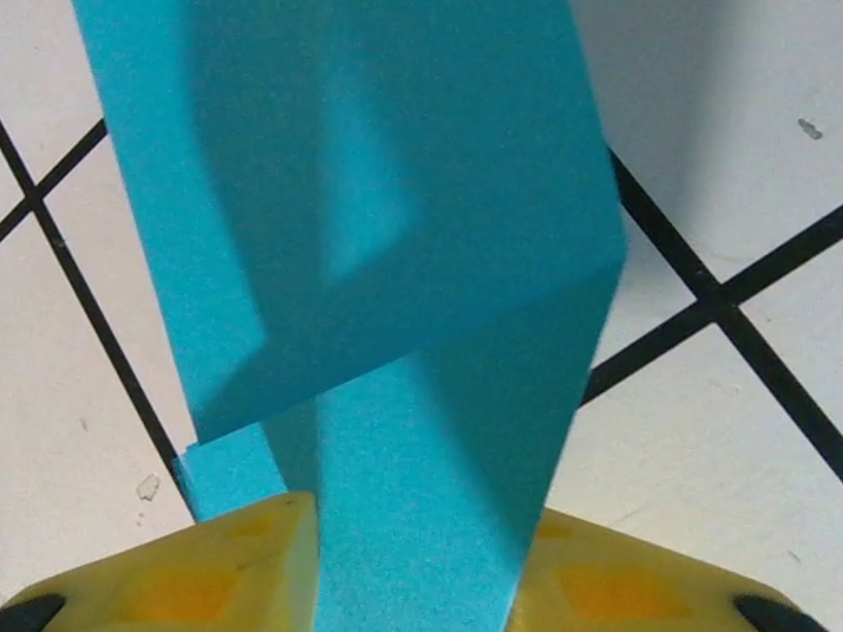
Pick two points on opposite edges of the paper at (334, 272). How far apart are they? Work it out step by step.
Physical span ≈ 8.8 cm
Edges: (163, 313), (619, 206)
Span in pixels = sqrt((619 - 163)^2 + (313 - 206)^2) = 468 px
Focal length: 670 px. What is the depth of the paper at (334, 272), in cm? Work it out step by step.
Depth = focal length * physical span / span in pixels = 670 * 8.8 / 468 = 12.6 cm
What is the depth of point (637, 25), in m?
0.104
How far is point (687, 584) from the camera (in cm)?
6.7
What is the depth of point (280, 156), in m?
0.122
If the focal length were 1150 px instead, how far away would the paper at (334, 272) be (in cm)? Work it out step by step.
Depth = focal length * physical span / span in pixels = 1150 * 8.8 / 468 = 21.6 cm
